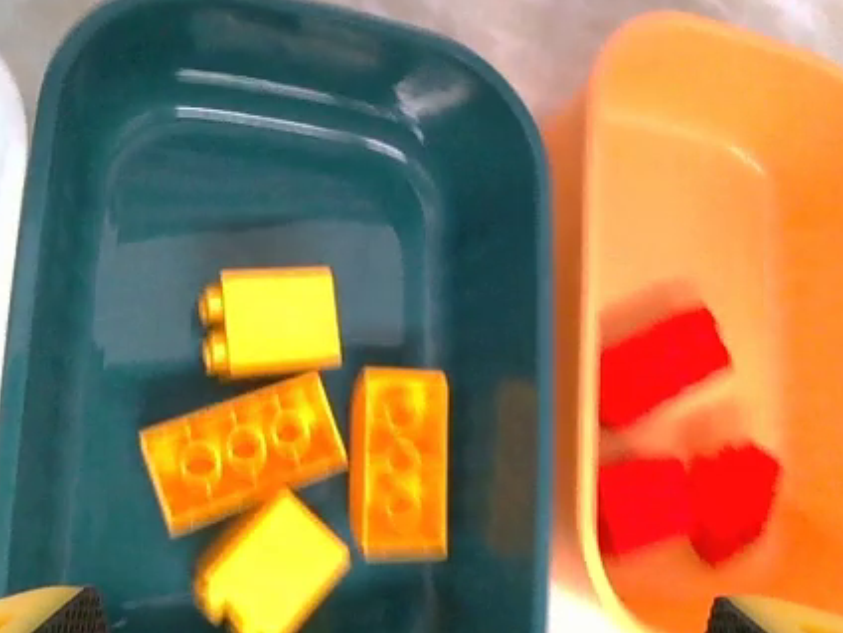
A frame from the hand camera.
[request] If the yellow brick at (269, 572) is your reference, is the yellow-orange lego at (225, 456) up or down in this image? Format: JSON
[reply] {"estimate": "up"}
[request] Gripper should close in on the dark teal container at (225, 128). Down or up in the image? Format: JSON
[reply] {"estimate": "up"}
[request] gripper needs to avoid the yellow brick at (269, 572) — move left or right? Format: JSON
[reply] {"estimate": "right"}
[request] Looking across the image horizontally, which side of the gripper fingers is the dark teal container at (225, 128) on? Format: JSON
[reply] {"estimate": "left"}
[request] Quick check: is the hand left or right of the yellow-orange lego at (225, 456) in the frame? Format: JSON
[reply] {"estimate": "right"}
